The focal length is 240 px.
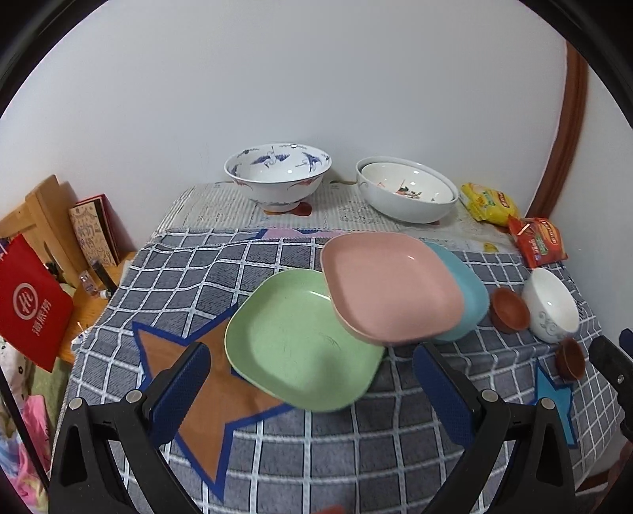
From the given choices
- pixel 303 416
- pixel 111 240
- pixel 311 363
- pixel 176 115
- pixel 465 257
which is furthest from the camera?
pixel 111 240

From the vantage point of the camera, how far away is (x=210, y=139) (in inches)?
16.45

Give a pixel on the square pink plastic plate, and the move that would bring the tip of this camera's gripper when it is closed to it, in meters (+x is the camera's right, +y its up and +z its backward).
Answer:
(390,285), offset (0.084, 0.024, -0.125)

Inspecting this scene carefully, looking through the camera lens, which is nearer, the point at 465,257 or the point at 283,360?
the point at 283,360

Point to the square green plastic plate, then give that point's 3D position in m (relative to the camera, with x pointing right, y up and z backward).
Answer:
[301,340], at (-0.012, -0.066, -0.240)

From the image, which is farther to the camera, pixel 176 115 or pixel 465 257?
pixel 176 115

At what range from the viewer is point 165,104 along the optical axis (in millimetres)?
343

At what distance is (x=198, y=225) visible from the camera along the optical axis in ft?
1.213

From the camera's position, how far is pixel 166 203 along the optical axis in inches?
19.98

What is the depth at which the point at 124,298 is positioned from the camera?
254 millimetres

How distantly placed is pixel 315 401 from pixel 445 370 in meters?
0.138

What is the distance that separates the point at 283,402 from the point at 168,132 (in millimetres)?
543

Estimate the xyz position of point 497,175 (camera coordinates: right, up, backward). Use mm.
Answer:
(493, 264, -468)

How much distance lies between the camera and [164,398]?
63 mm

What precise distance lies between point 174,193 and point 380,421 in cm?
59.5

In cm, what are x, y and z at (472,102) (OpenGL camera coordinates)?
(35.5, 38.1, -34.7)

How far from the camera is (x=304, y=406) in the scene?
17.3 cm

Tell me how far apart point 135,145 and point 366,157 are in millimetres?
530

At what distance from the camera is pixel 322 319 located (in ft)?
0.841
